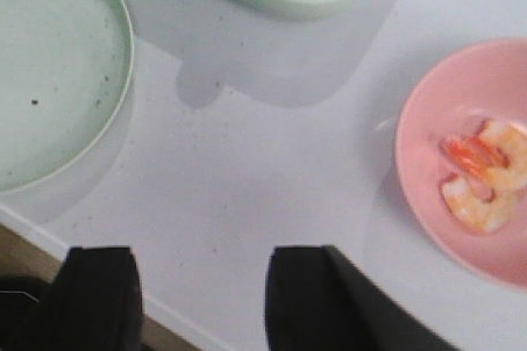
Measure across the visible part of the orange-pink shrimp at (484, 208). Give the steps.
True size ≈ 3.8 cm
Opposite edges: (443, 195), (510, 217)
Size in the image = sqrt((510 - 443)^2 + (217 - 195)^2) = 71 px
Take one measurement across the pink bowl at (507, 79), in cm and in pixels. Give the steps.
True size ≈ 12.1 cm
Opposite edges: (480, 43), (480, 272)
Size in the image = 272 - 43 = 229 px
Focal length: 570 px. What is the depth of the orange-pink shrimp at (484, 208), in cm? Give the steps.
Depth = focal length * true size / size in the image = 570 * 3.8 / 71 = 30.5 cm
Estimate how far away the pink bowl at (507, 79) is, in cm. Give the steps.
Depth = focal length * true size / size in the image = 570 * 12.1 / 229 = 30.1 cm
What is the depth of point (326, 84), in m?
0.365
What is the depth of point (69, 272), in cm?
9.9
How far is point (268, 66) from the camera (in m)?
0.370
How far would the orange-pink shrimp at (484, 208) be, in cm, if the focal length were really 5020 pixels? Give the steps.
Depth = focal length * true size / size in the image = 5020 * 3.8 / 71 = 268.7 cm
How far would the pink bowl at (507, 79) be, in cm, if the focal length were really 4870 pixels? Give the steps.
Depth = focal length * true size / size in the image = 4870 * 12.1 / 229 = 257.3 cm
